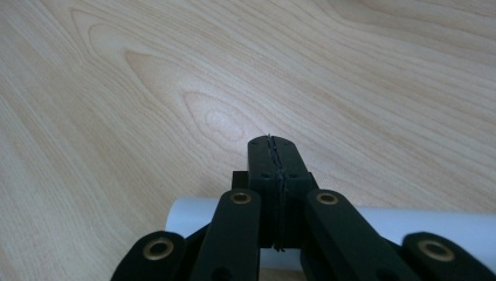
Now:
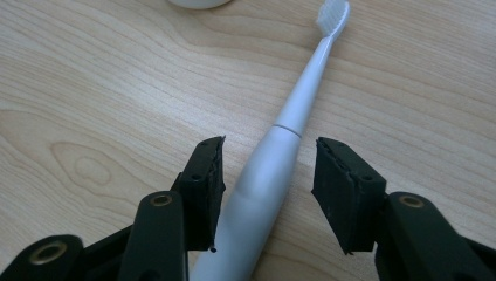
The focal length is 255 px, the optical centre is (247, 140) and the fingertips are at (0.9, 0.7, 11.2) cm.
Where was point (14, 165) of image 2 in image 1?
[145, 106]
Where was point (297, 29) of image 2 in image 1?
[475, 18]
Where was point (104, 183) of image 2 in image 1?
[235, 139]
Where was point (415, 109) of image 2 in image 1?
out of view
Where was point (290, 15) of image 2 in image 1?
[467, 3]
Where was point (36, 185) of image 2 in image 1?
[163, 129]
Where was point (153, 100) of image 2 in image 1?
[299, 66]
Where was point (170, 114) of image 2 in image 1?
[316, 82]
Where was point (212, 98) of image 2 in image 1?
[366, 75]
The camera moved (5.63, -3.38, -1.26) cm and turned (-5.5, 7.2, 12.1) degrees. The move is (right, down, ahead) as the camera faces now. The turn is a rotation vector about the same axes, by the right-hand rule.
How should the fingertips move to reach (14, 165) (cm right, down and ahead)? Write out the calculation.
Same point in image 1: (145, 106)
Lens distortion: small
Without the rotation = (145, 106) rotated by (5.5, -7.2, -12.1) degrees = (96, 105)
Disparity in x = 96 − 14 = 82 px
Pixels from centre = 96 − 247 = -151 px
Depth = (focal length × move right − pixels from centre × move ahead) ÷ disparity = (255 × 5.63 − (-151) × (-1.26)) ÷ 82 = (1435.65 − 190.26) ÷ 82 = 1245.39 ÷ 82 = 15.2 cm
Right of the camera = (x − centre x) × depth ÷ focal length = (14 − 247) × 15.2 ÷ 255 = -13.9 cm
Down from the camera = (y − centre y) × depth ÷ focal length = (165 − 140) × 15.2 ÷ 255 = 1.5 cm
Offset = (right, down, depth) − fingertips = (-13.9, 1.5, 15.2) − (0.9, 0.7, 11.2) = (-14.8, 0.8, 4.0) cm
Would closing now pinch that exact spot? no
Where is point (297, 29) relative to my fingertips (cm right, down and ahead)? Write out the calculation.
Same point in image 1: (475, 18)
Lens distortion: small
Without the rotation = (475, 18) rotated by (5.5, -7.2, -12.1) degrees = (403, -42)
Disparity in x = 403 − 297 = 106 px
Pixels from centre = 403 − 247 = 156 px
Depth = (focal length × move right − pixels from centre × move ahead) ÷ disparity = (255 × 5.63 − 156 × (-1.26)) ÷ 106 = (1435.65 − (-196.56)) ÷ 106 = 1632.21 ÷ 106 = 15.4 cm
Right of the camera = (x − centre x) × depth ÷ focal length = (297 − 247) × 15.4 ÷ 255 = 3.0 cm
Down from the camera = (y − centre y) × depth ÷ focal length = (29 − 140) × 15.4 ÷ 255 = -6.7 cm
Offset = (right, down, depth) − fingertips = (3.0, -6.7, 15.4) − (0.9, 0.7, 11.2) = (2.1, -7.4, 4.2) cm
Would closing now pinch that exact spot? no
